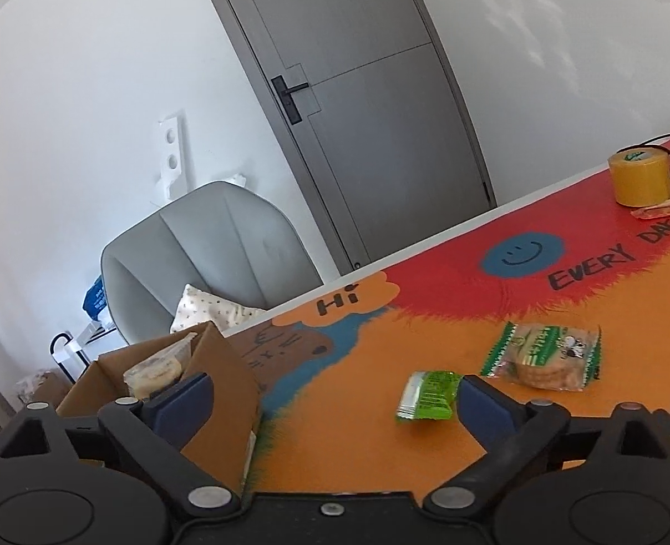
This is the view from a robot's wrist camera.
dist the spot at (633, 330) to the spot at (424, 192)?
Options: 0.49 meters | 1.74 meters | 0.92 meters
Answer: 1.74 meters
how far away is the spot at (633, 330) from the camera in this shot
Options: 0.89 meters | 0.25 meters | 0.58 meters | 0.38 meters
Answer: 0.25 meters
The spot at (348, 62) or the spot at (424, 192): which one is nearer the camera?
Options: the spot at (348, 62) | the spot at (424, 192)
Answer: the spot at (348, 62)
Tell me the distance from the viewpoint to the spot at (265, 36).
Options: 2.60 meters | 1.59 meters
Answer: 1.59 meters
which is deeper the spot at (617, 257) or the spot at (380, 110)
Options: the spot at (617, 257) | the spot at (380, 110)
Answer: the spot at (380, 110)
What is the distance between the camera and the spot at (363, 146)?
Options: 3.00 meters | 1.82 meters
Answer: 1.82 meters
